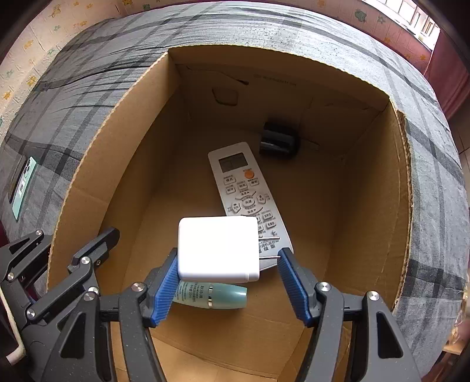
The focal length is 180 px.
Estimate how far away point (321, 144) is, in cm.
19.1
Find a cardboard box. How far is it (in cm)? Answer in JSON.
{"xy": [142, 175], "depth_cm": 16.9}
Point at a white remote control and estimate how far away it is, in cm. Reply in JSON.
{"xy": [242, 186], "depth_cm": 17.5}
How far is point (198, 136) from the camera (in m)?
0.215
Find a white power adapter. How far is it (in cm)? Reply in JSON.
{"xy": [217, 248], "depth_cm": 10.5}
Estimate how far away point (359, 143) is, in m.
0.154
